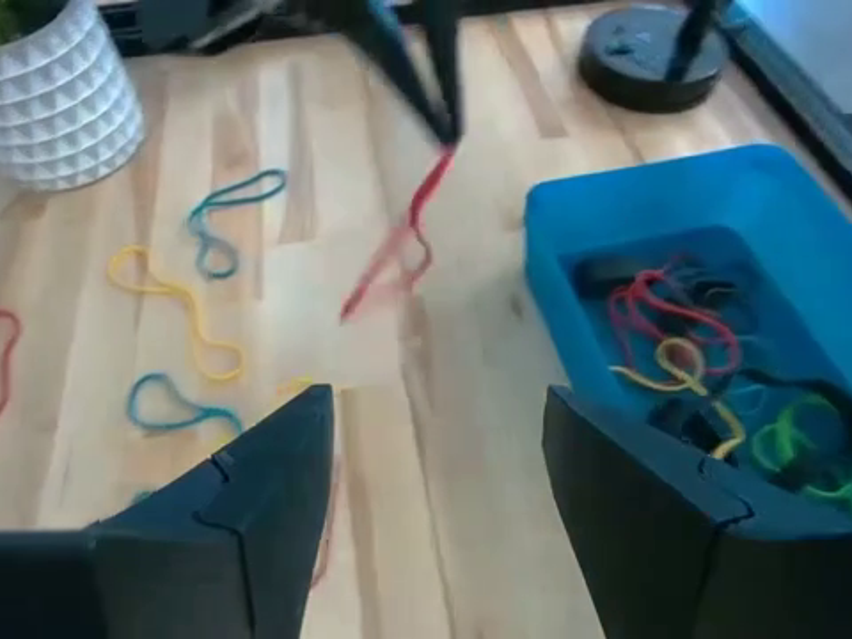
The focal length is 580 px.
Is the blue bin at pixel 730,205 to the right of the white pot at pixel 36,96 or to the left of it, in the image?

Right.

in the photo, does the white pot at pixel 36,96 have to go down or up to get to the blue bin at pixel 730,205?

Down.

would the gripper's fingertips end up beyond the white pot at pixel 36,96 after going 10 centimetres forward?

No.

